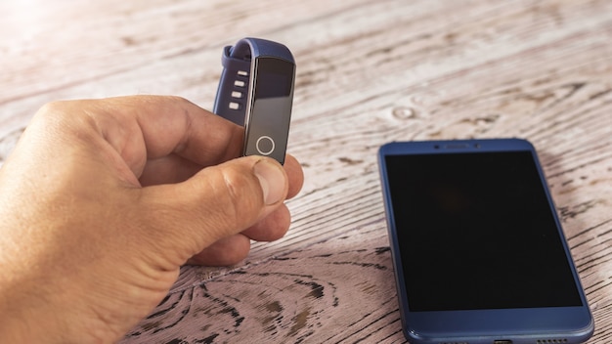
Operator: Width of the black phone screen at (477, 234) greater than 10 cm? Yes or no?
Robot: No.
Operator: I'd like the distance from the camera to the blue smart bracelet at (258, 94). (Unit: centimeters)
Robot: Approximately 35 cm.
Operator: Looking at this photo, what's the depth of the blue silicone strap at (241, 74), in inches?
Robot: Looks like 16 in.
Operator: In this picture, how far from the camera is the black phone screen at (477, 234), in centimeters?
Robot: 38 cm from the camera.
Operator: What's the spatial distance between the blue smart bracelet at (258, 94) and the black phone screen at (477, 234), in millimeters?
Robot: It comes to 102 mm.
